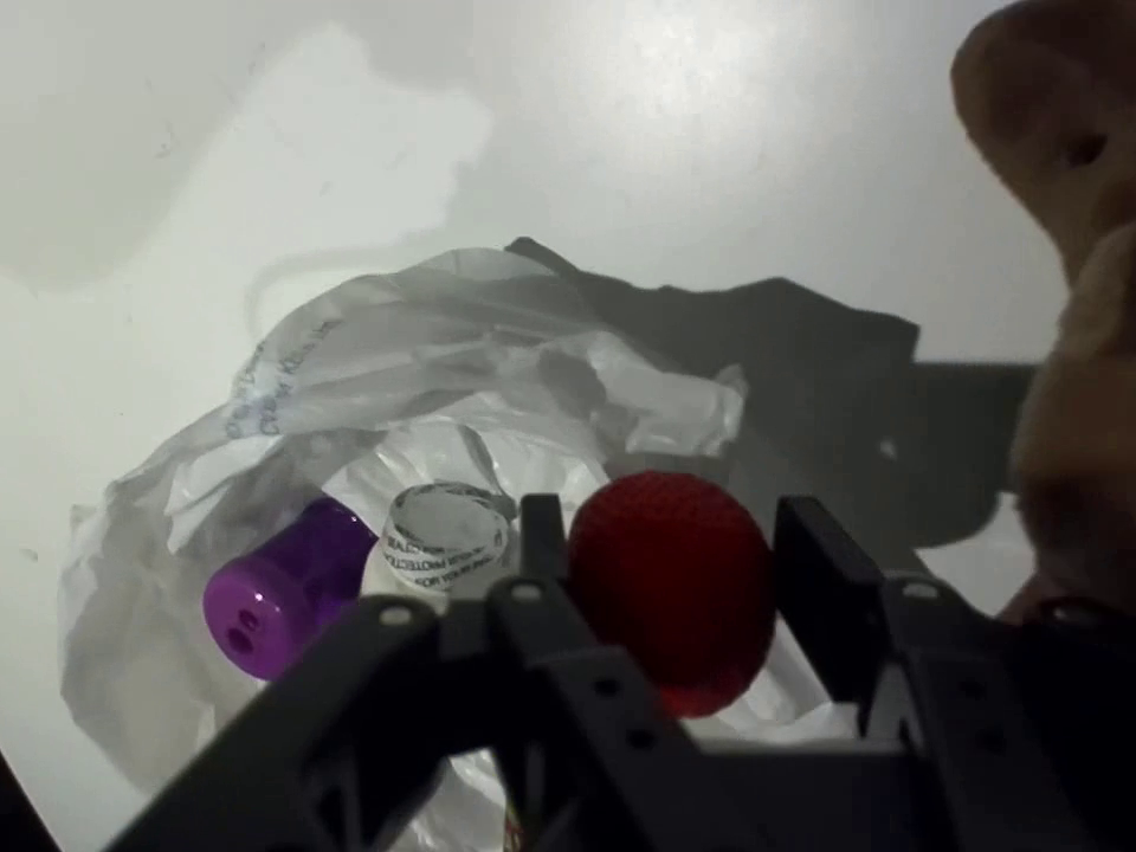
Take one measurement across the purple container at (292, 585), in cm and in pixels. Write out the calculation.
Actual span ≈ 6.4 cm
Edge pixels: (222, 650), (354, 515)
Span in the image = √((354 - 222)² + (650 - 515)²) = 189 px
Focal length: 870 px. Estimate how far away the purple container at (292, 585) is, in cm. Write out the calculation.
Depth = focal length × actual span / span in the image = 870 × 6.4 / 189 = 29.5 cm
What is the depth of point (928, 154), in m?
0.197
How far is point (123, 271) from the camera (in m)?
0.352
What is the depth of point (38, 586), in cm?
49.6
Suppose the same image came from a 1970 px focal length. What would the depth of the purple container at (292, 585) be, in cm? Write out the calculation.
Depth = focal length × actual span / span in the image = 1970 × 6.4 / 189 = 66.7 cm
